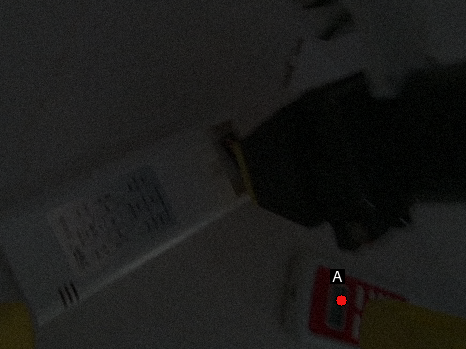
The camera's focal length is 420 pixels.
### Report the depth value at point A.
27.6 cm.

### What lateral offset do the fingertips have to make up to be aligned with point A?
9.7 cm right.

